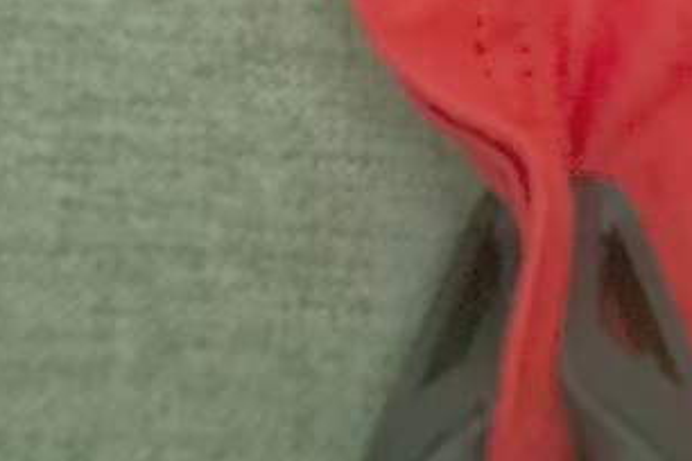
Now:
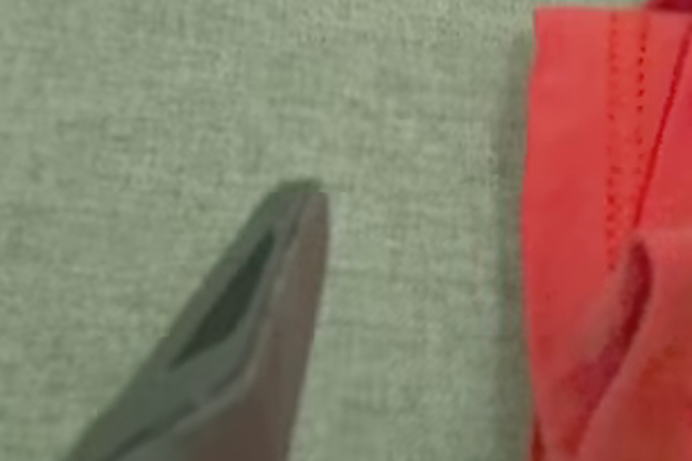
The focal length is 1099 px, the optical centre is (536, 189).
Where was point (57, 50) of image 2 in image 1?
out of view
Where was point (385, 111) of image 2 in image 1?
out of view
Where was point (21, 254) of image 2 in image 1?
out of view
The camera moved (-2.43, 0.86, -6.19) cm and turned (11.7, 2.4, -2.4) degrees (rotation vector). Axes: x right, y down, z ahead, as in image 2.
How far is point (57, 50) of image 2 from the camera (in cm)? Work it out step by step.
In image 1: out of view, so can't triangulate
Depth by eye ≈ 15.4 cm
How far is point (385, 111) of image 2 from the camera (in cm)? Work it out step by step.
In image 1: out of view, so can't triangulate
Depth by eye ≈ 16.2 cm
